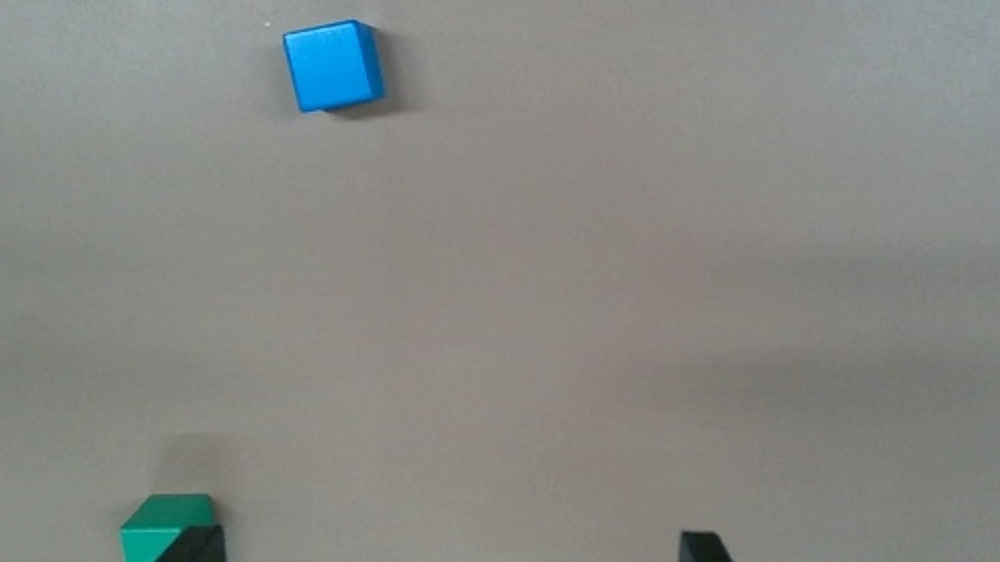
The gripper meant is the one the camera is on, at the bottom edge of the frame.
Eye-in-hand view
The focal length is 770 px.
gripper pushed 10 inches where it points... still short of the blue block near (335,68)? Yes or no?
Yes
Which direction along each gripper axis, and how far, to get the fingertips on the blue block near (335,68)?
It's 3.8 inches to the left, 5.8 inches up and 13.4 inches forward.
